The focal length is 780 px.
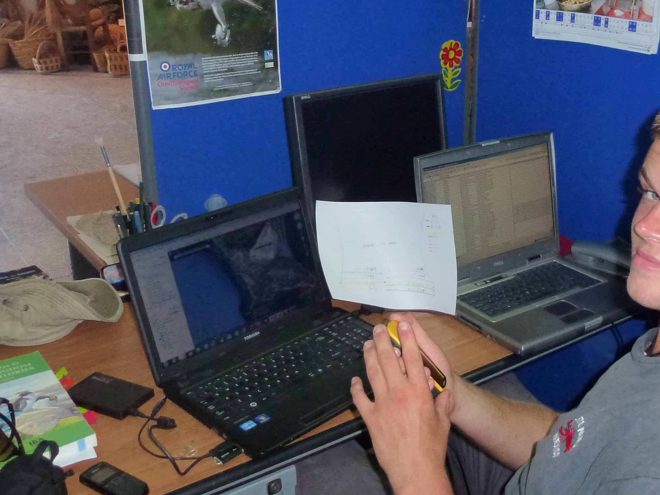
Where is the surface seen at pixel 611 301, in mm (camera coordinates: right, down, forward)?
(588, 115, 1582)

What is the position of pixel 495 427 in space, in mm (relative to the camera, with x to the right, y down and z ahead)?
(273, 297, 1273)

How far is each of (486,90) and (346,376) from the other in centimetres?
96

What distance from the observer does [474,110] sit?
2.04 m

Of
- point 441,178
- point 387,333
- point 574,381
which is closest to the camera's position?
point 387,333

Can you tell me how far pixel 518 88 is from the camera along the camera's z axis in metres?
1.88

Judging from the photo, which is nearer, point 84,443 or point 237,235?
point 84,443

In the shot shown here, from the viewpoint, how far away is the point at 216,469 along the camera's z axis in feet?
3.84

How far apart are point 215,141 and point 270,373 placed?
53 centimetres

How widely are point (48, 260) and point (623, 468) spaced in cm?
337

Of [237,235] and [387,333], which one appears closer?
[387,333]

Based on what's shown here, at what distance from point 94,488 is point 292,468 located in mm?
283

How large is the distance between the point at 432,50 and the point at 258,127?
51cm

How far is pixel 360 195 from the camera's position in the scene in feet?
5.52

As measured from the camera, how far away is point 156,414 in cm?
130

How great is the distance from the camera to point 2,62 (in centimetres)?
819

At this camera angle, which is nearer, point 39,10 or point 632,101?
point 632,101

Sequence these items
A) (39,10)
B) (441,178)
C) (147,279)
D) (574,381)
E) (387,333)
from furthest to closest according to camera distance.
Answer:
(39,10), (574,381), (441,178), (147,279), (387,333)

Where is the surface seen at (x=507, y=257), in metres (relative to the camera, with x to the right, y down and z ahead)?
(0.39, 0.02, 1.70)

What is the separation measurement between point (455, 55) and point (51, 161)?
12.7ft

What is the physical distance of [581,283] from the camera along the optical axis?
1.65 metres

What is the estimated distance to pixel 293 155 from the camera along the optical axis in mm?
1609

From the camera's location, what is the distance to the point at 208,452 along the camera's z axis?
1.21 m
